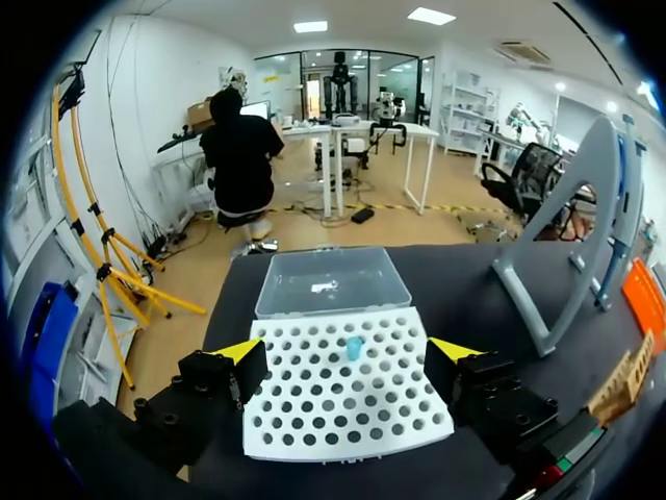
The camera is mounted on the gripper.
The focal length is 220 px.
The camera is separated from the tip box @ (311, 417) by 4.2 inches.
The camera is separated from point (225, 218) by 45.6 inches.
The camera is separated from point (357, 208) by 75.6 inches.
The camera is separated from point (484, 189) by 95.9 inches.
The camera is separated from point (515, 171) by 41.1 inches.
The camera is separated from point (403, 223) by 69.0 inches.
